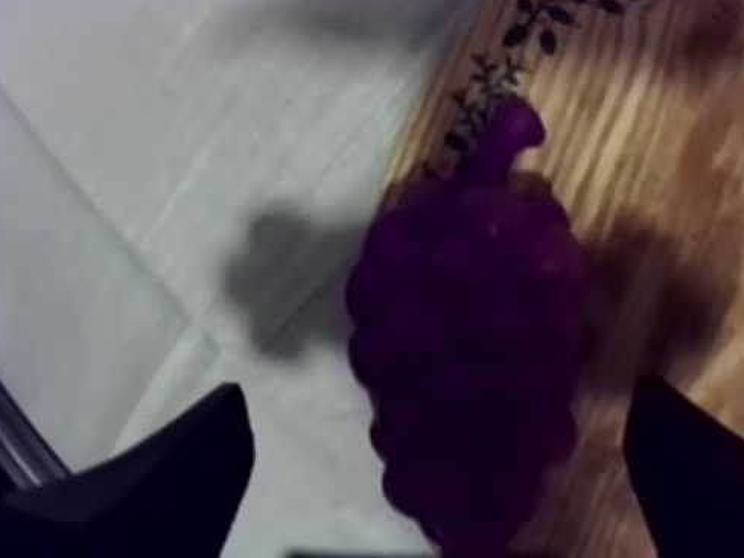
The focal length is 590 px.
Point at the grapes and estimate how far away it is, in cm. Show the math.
Pixel: (466, 313)
Edges: (353, 332), (584, 324)
Size in pixels = √((584 − 353)² + (332 − 324)²) = 231 px
Real size ≈ 5.6 cm
Distance = focal length × real size ÷ size in pixels = 590 × 5.6 ÷ 231 = 14.3 cm
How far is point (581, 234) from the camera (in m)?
0.177
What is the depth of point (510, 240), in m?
0.131
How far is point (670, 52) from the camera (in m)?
0.162
